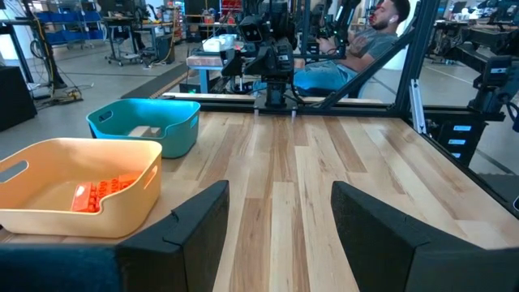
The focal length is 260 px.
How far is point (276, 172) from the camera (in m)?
0.489
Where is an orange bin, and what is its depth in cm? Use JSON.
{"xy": [66, 161], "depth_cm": 42.7}
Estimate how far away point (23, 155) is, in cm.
38.3
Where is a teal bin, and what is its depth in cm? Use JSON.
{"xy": [168, 114], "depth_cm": 62.1}
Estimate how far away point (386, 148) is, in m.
0.584
